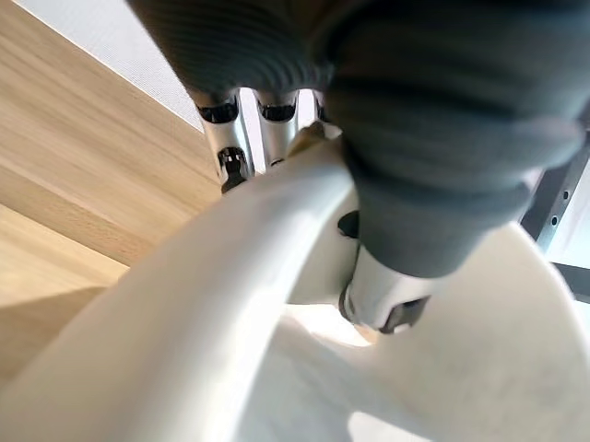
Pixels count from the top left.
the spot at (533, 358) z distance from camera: 77 millimetres
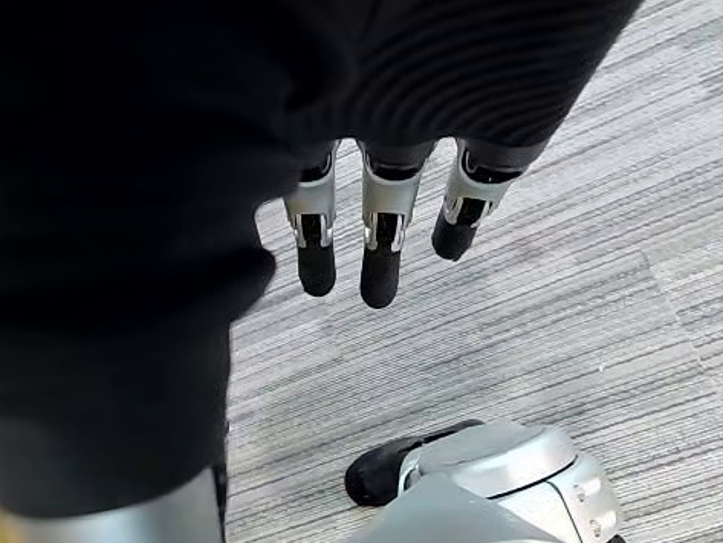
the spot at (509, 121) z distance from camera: 83 millimetres
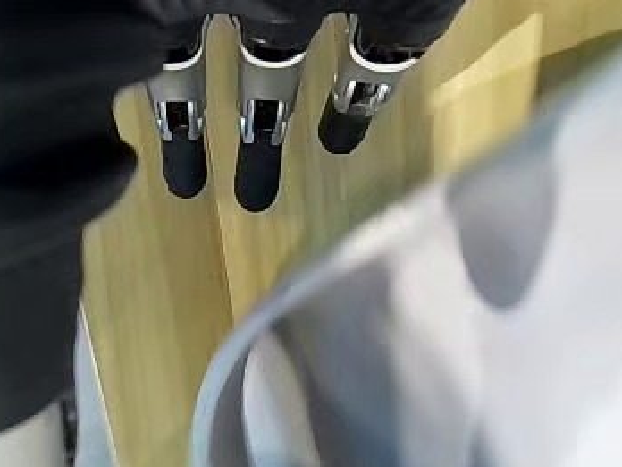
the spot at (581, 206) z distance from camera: 100 millimetres
